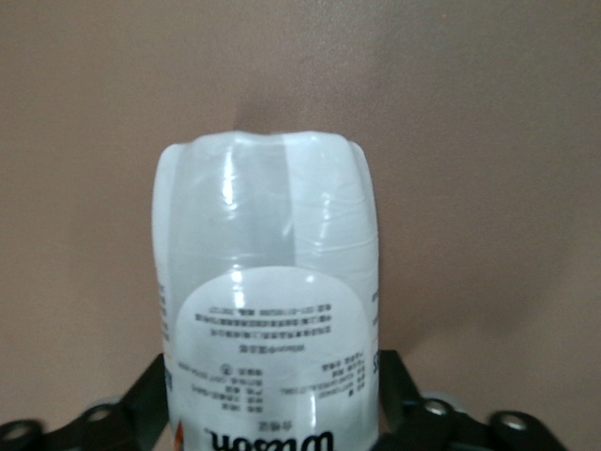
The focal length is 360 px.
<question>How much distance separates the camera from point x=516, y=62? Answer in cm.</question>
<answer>14.5</answer>
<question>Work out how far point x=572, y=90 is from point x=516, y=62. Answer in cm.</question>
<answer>2.4</answer>
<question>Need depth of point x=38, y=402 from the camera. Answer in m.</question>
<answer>0.203</answer>
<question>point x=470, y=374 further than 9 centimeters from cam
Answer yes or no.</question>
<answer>yes</answer>
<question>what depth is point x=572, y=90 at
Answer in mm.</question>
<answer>143</answer>
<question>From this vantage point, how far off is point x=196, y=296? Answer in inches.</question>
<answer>4.4</answer>
